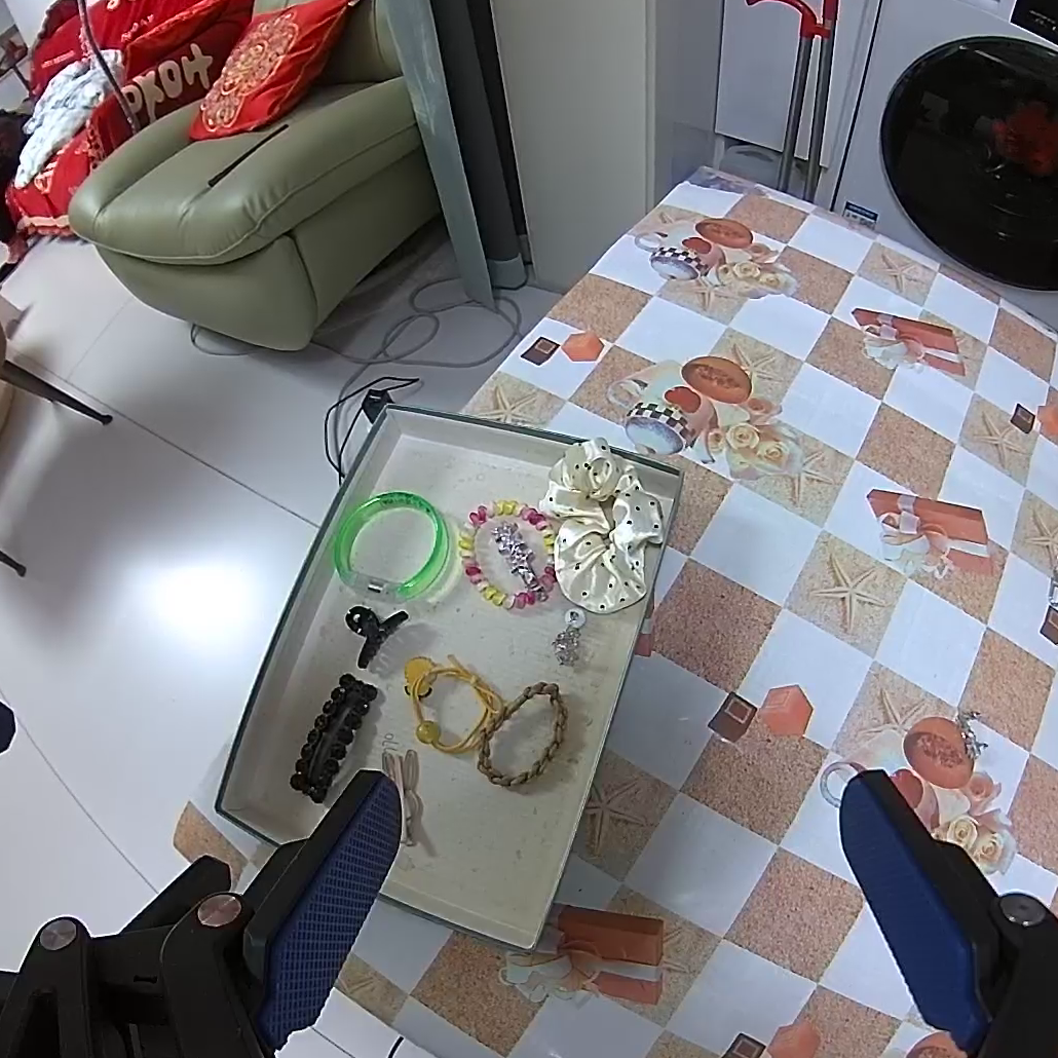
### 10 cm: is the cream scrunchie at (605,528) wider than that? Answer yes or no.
no

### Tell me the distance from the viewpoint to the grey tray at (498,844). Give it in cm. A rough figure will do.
34 cm

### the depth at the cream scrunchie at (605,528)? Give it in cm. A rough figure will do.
38 cm

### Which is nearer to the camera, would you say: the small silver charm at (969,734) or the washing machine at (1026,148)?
the small silver charm

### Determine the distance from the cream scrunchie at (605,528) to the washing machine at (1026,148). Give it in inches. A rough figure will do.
38 in

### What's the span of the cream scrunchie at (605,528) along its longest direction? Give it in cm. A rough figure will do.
10 cm

